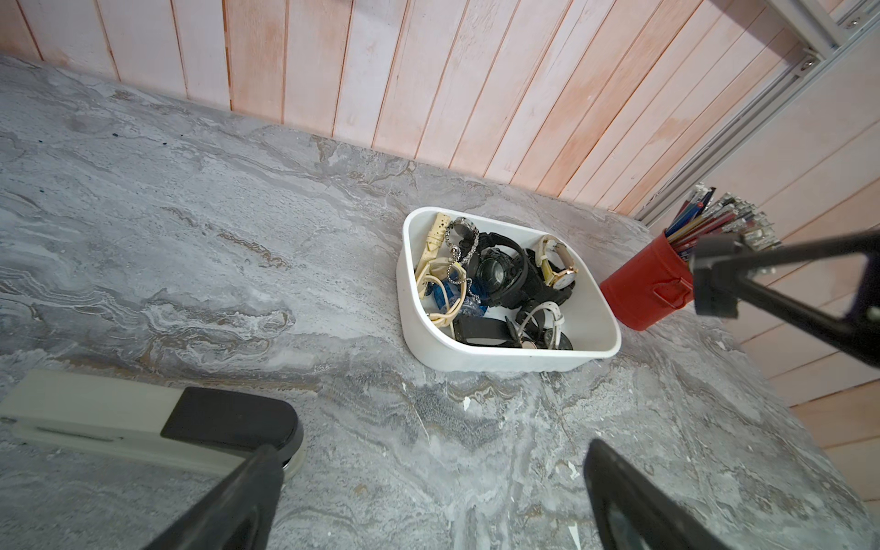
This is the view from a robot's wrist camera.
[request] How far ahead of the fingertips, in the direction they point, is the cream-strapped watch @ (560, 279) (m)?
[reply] about 0.251 meters
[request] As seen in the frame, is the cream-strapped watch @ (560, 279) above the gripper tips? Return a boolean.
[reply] true
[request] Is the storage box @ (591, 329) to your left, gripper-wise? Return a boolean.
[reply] false
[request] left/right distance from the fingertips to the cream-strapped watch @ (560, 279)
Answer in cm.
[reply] right: 14.6 centimeters
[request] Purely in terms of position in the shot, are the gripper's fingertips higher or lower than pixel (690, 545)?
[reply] higher
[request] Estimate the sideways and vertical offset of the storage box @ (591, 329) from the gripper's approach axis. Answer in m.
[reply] right: 0.183 meters, down: 0.118 meters
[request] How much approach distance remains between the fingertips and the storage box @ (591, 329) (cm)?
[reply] about 23.0 centimeters
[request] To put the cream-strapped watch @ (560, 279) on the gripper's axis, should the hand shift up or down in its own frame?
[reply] down
